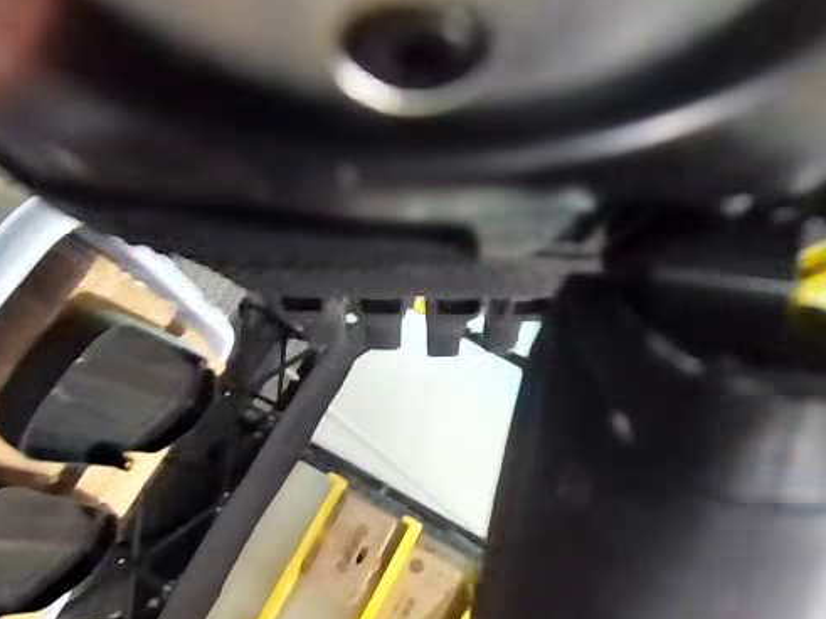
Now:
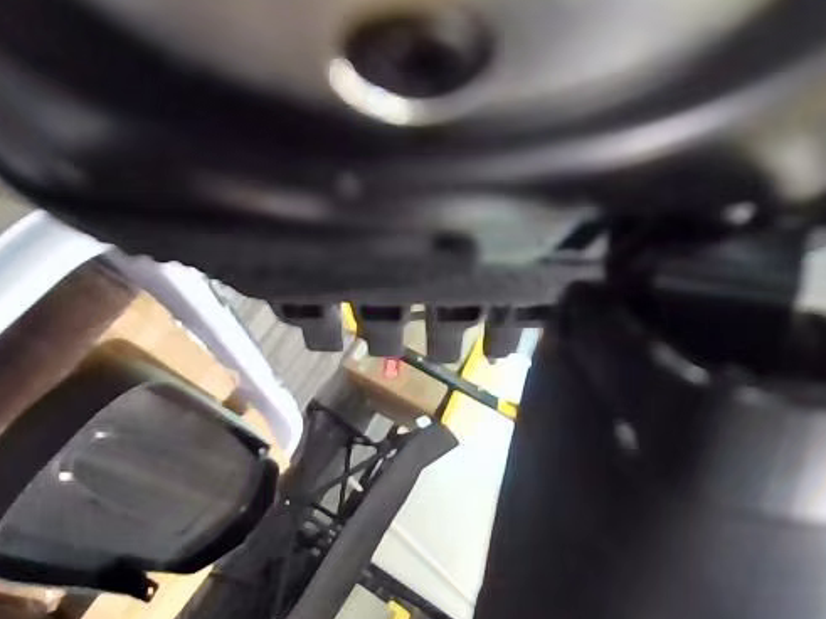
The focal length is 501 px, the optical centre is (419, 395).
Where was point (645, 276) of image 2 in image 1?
on the gripper
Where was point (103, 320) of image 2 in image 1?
[73, 279]
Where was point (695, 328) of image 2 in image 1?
on the gripper
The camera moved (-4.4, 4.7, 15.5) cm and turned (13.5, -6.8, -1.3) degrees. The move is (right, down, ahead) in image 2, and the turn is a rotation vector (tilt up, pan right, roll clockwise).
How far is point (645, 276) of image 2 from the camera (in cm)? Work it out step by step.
Same point in image 1: it moves with the camera, so can't triangulate
Depth ≈ 5.4 cm
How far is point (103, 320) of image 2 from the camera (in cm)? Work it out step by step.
Same point in image 1: (73, 279)
Lens distortion: small
Without the rotation = (73, 279) rotated by (-13.5, 6.8, 1.3) degrees = (163, 396)
Parallax in y = 396 - 320 = 76 px
Pixels from centre = 396 - 395 = 1 px
Depth = (focal length * move down - pixels from centre * move ahead) / parallax = (501 * 4.7 - 1 * 15.5) / 76 = (2354.7 - 15.5) / 76 = 2339.2 / 76 = 30.8 cm
